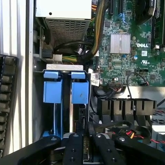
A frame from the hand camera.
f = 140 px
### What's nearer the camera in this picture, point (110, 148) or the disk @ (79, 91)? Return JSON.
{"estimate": "point (110, 148)"}

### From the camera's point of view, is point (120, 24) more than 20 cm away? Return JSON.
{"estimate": true}

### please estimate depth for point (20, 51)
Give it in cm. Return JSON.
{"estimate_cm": 30.9}

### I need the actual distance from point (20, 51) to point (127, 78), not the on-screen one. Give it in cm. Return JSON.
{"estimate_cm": 25.0}

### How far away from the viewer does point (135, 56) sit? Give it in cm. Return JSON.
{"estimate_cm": 30.8}

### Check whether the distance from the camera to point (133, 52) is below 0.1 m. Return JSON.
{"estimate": false}

